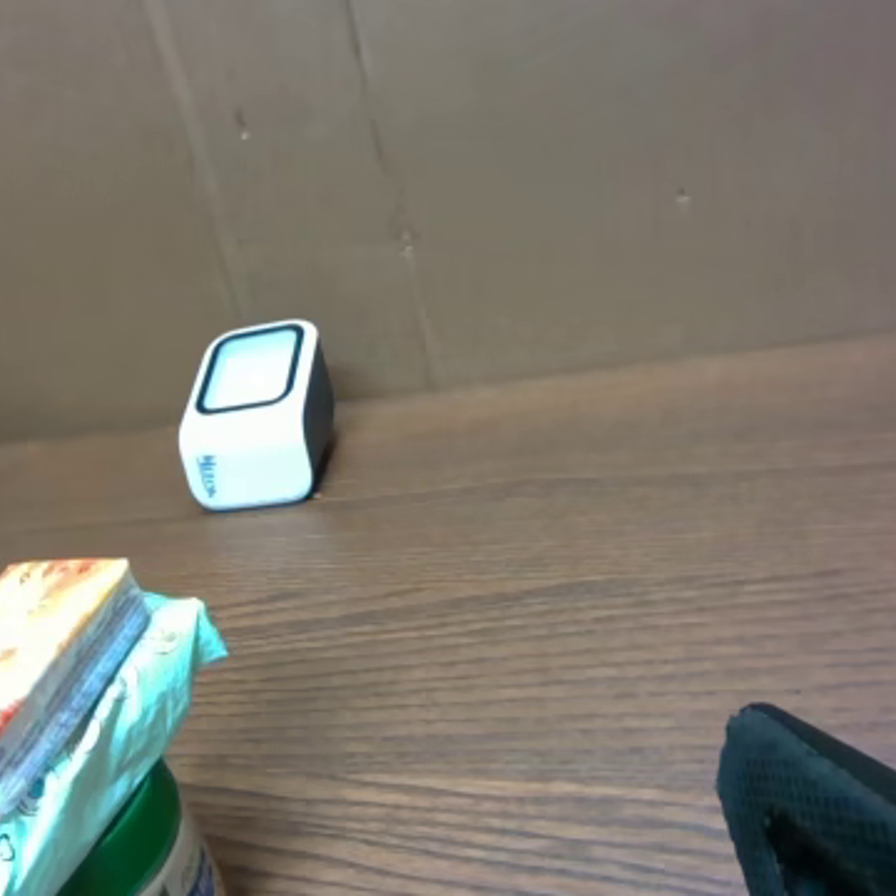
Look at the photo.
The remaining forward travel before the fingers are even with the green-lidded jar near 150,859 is 8.9 cm.
